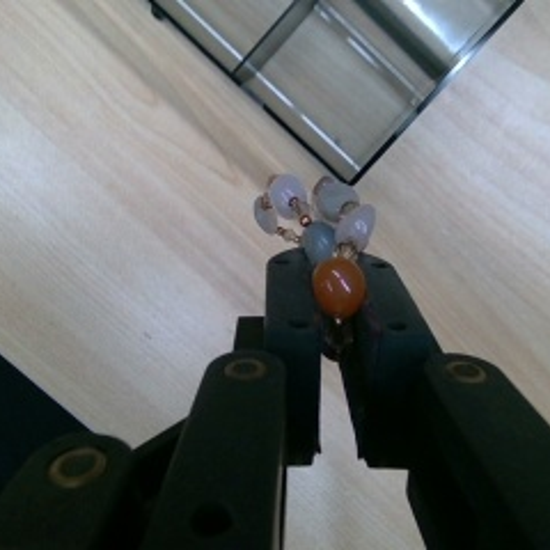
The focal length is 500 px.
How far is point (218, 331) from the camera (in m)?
0.228
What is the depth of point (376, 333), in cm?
7.9
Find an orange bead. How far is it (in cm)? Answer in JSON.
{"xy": [338, 276], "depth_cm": 9.2}
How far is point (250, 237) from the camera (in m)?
0.223
